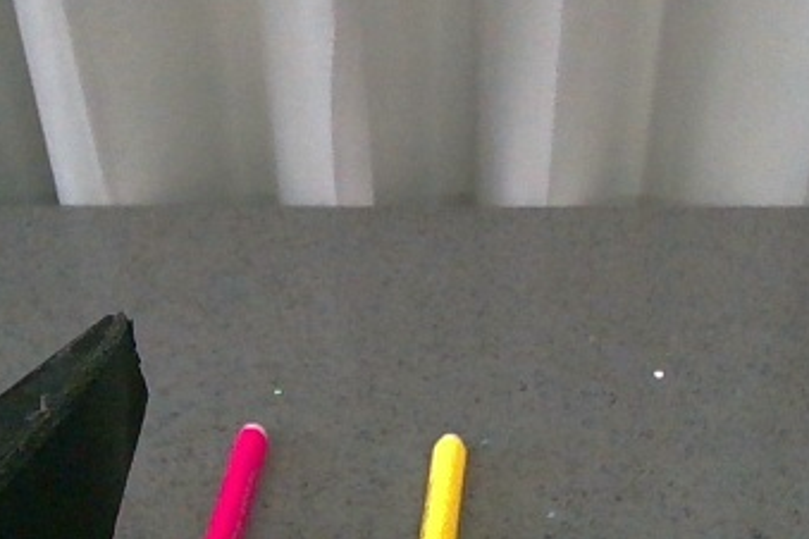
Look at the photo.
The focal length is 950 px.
1. Say the pink pen at (232,511) slides left. Does it end up farther from the gripper? (yes/no)
Yes.
2. To steer the gripper toward the pink pen at (232,511), which vertical direction in the image is correct?
Down.
